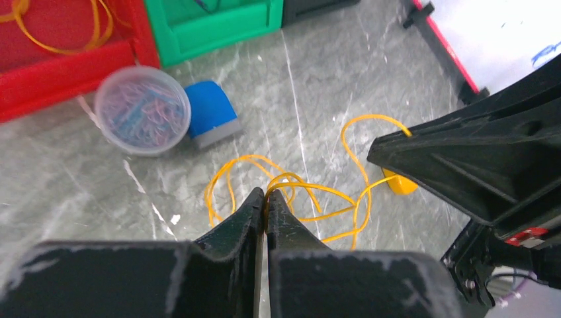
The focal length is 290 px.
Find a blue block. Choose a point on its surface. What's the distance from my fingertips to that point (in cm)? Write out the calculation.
Where the fingertips would meet: pixel (268, 194), depth ≈ 14.9 cm
Blue block: pixel (212, 112), depth ≈ 24.6 cm
Ahead = object depth − fingertip depth = 24.6 − 14.9 = 9.7 cm
Right of the fingertips ≈ -5.2 cm
Down from the fingertips ≈ -5.8 cm
Distance = √(ahead² + right² + down²) = √(9.7² + (-5.2)² + (-5.8)²) = 12.4 cm
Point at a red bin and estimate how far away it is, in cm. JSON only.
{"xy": [67, 76], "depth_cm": 18.6}
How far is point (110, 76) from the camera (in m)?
0.184
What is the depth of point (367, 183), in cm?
34.7
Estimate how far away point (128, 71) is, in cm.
18.9
